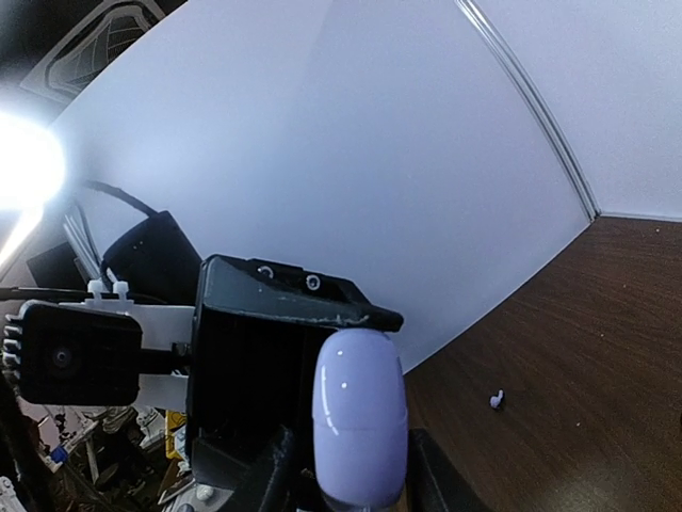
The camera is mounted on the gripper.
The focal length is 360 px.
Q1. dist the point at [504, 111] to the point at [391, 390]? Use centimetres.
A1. 79.6 centimetres.

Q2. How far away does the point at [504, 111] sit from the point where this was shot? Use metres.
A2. 0.707 metres.

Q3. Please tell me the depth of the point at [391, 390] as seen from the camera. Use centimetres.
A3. 7.7 centimetres.

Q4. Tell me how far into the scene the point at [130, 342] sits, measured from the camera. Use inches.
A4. 4.7 inches.

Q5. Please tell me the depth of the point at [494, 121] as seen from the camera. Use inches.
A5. 27.9 inches.

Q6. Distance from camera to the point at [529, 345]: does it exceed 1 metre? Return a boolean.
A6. False

